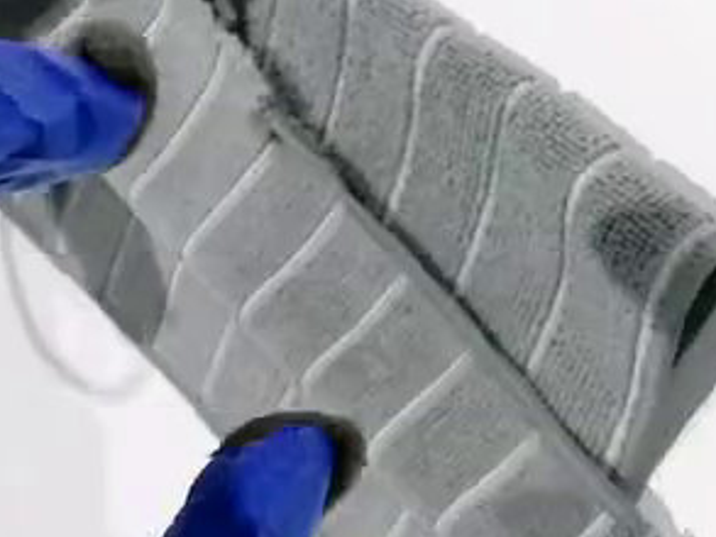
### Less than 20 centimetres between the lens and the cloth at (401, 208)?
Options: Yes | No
No

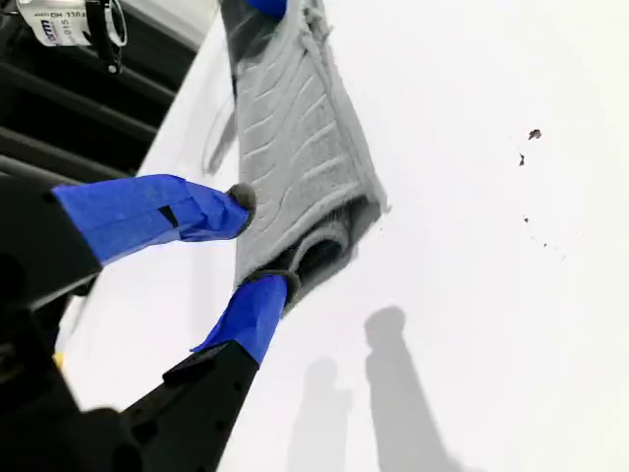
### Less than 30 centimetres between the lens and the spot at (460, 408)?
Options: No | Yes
Yes

